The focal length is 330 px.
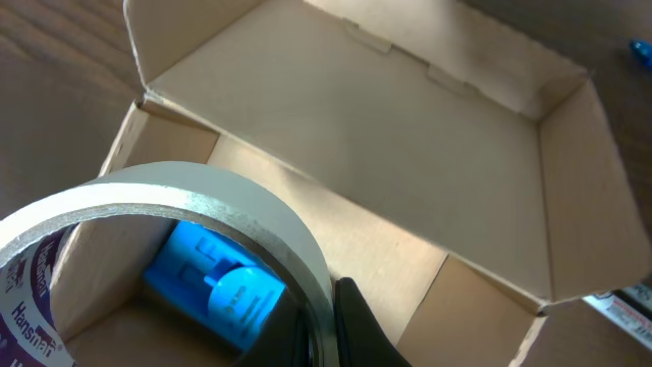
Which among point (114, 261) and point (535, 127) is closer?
point (114, 261)

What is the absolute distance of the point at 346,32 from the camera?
8.64 inches

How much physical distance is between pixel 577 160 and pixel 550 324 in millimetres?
139

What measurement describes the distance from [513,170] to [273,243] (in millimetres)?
156

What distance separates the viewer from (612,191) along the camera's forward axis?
140 mm

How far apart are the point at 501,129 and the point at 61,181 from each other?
0.993ft

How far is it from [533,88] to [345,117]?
135 millimetres

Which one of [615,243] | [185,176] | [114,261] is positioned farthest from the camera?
[114,261]

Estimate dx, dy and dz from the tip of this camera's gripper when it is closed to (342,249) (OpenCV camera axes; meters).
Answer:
(0.014, 0.013, 0.140)

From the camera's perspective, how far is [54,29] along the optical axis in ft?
0.763

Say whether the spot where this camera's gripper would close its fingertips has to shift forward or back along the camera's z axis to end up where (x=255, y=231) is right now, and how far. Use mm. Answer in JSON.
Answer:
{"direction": "back", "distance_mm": 20}

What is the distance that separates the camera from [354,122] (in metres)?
0.164

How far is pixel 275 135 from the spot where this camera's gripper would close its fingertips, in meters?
0.077

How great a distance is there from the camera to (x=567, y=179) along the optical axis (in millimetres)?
165

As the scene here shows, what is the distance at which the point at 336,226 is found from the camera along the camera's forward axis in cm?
23.5

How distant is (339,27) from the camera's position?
22.1 centimetres

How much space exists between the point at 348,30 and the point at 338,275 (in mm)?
170

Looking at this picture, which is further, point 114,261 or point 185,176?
point 114,261

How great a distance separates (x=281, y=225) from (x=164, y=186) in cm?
3.0

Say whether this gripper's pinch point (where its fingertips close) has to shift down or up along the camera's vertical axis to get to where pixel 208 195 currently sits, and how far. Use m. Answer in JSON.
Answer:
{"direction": "up", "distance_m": 0.032}

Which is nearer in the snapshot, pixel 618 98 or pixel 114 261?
pixel 114 261

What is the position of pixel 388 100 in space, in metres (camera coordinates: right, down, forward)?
(0.037, -0.045, 0.184)

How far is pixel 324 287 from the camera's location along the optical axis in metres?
0.083

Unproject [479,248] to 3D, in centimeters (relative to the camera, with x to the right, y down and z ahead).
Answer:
(6.7, 2.8, 14.1)

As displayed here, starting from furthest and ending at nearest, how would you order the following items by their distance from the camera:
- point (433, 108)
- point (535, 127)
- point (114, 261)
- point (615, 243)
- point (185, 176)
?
point (535, 127) > point (433, 108) > point (114, 261) > point (615, 243) > point (185, 176)

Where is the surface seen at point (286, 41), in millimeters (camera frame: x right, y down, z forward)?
(-21, -82, 191)

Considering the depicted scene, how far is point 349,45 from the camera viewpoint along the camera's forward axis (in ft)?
0.686
